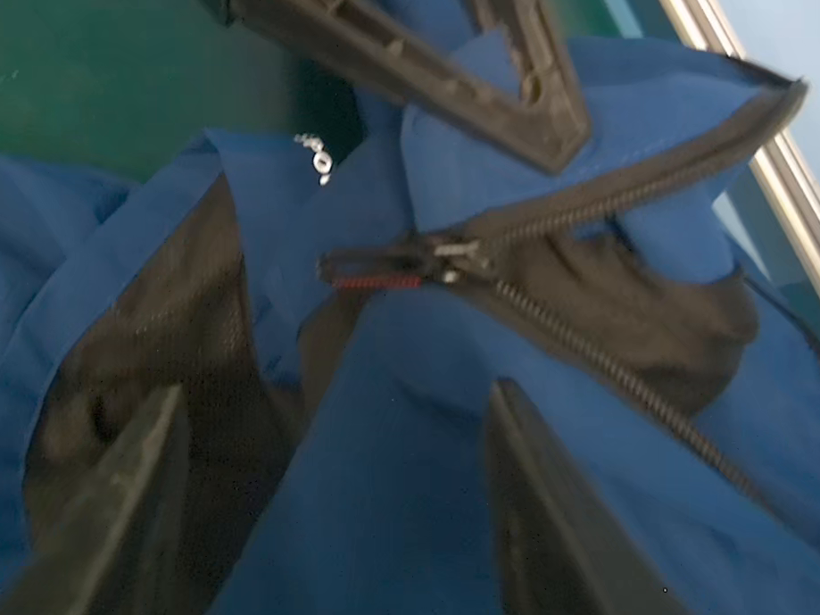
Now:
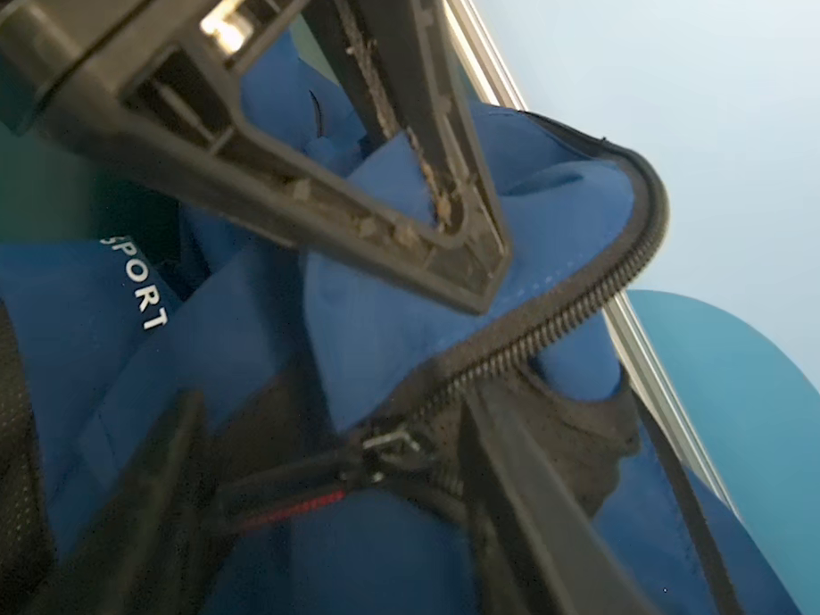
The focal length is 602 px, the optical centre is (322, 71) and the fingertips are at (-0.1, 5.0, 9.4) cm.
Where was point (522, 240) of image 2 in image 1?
[602, 123]
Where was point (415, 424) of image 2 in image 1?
[487, 250]
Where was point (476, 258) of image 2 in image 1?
[553, 130]
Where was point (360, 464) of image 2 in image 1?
[434, 264]
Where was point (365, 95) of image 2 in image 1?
out of view
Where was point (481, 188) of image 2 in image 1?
[562, 75]
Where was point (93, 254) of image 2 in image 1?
[290, 148]
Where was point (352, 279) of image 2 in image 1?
[441, 130]
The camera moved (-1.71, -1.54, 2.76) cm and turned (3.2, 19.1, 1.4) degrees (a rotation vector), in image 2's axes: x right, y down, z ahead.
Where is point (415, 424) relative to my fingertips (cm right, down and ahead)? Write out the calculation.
Match in image 1: (487, 250)
Lens distortion: small
With the camera's turn undone = (487, 250) rotated by (-3.2, -19.1, -1.4) degrees = (288, 279)
Parallax in y = 279 - 424 = -145 px
Pixels from centre = 279 - 71 = 208 px
Depth = (focal length * move down - pixels from centre * move ahead) / parallax = (602 * (-1.54) - 208 * 2.76) / (-145) = (-927.08 - 574.08) / (-145) = -1501.16 / (-145) = 10.4 cm
Right of the camera ~ 1.6 cm
Down from the camera ~ 5.8 cm
Offset = (right, down, depth) - fingertips = (1.6, 5.8, 10.4) - (-0.1, 5.0, 9.4) = (1.7, 0.8, 1.0) cm
Is that point where the fingertips would close? yes
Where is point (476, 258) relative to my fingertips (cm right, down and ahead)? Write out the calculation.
Match in image 1: (553, 130)
Lens distortion: small, but non-square pixels can throw off triangulation
Estimated depth ~ 11.1 cm
Right of the camera ~ 2.9 cm
Down from the camera ~ 3.2 cm
Offset = (right, down, depth) - fingertips = (2.9, 3.2, 11.1) - (-0.1, 5.0, 9.4) = (3.0, -1.8, 1.7) cm
Is that point where the fingertips would close? no
